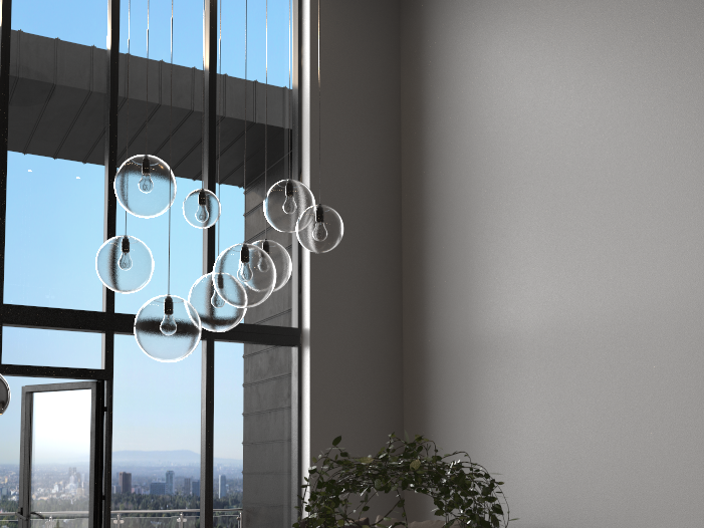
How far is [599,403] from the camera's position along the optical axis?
5.89 metres

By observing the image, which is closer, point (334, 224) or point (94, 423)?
point (334, 224)

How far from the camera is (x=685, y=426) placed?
17.2ft

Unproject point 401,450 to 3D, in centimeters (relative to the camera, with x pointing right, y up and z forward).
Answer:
(45, -168, 787)

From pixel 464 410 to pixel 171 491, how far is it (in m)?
2.52

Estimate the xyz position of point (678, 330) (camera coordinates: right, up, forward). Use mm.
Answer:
(1969, -411, 5416)

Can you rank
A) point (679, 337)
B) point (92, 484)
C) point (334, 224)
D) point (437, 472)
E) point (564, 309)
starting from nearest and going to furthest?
point (437, 472)
point (334, 224)
point (679, 337)
point (564, 309)
point (92, 484)

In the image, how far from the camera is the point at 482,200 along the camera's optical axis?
7.33 m

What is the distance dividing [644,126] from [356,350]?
3.12m

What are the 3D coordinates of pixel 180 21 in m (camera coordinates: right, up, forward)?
(-1.50, 2.08, 8.02)

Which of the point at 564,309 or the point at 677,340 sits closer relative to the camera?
the point at 677,340

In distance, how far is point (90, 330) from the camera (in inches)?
274

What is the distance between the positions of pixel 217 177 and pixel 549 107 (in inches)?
113

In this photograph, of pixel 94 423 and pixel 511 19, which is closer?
pixel 94 423

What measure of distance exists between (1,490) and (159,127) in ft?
57.1

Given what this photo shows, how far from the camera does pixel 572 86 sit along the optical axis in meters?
6.57

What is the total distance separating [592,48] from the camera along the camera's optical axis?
645 centimetres

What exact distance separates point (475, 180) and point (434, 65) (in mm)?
1343

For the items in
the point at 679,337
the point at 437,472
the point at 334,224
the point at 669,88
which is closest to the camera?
the point at 437,472

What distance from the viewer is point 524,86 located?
7.05 m

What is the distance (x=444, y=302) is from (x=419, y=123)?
5.73ft

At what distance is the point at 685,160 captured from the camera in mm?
5580

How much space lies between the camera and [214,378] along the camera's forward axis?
744 centimetres
